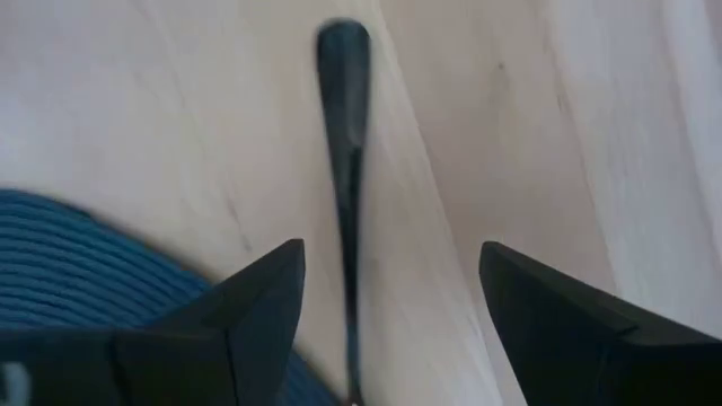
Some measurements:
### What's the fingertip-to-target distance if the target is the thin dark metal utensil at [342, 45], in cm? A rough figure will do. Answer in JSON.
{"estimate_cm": 8}

